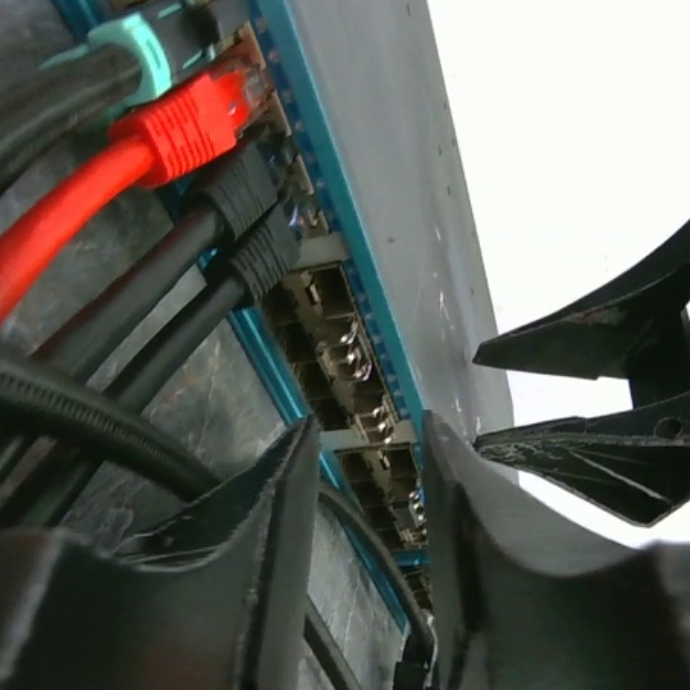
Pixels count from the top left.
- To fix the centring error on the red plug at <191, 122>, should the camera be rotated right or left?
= left
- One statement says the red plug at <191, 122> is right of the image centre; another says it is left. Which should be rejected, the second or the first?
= the first
